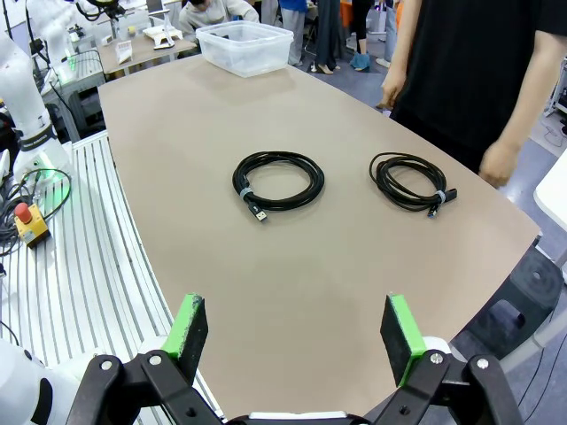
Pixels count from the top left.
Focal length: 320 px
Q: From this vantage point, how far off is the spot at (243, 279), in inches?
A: It's about 16.0 inches away.
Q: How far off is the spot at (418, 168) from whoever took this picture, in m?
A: Maybe 0.567 meters.
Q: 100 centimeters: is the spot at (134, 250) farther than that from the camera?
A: no
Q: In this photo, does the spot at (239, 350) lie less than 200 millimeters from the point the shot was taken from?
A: no
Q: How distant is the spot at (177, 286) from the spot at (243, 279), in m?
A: That's roughly 0.088 meters.
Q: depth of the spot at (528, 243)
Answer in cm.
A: Around 44.0 centimeters.
